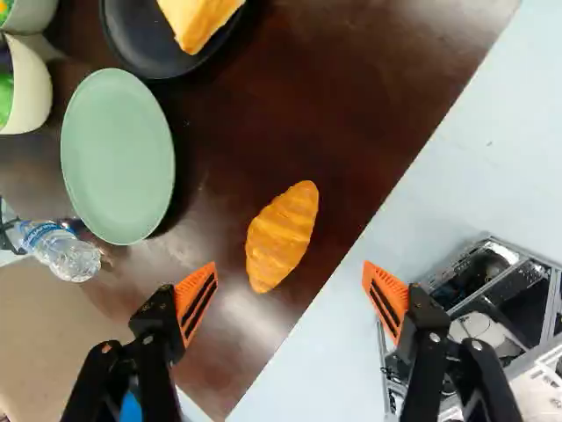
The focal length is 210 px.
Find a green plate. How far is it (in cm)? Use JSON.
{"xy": [118, 160], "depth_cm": 32.2}
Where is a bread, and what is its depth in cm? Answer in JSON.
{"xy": [194, 19], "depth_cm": 20.6}
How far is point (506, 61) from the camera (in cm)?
69.1
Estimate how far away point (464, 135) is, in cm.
77.0
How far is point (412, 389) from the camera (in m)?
0.086
